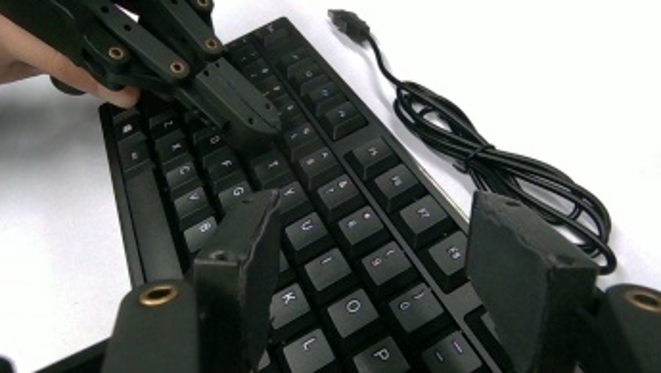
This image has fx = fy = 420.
Please tell me the depth of pixel 236,197 as seen from the camera. Answer in centimetres. Reply in plain English.

About 18.2 centimetres.

What's the z-distance of pixel 46,173 from the camera (centimetres)? Reply in plain English.

Pixel 46,173 sits about 24.6 centimetres away.

The keyboard at pixel 328,247 is how far from the camera (centimetres)? Reply in plain English.

That's 15.8 centimetres.

how far away is pixel 359,81 from the camera in this shot
Answer in centimetres. Reply in plain English.

The depth is 24.5 centimetres.

Please identify which of pixel 380,56 and pixel 181,157 is nearest the camera. Reply in plain English.

Pixel 181,157 is the nearer one.

How far is pixel 66,312 from where the picture was taken (centimetres)? Reply in plain English.

18.6 centimetres, roughly.

What is the Euclidean distance between pixel 359,81 and the keyboard at pixel 328,247 (centimetres)? Reply in plain English.

Close to 12.3 centimetres.

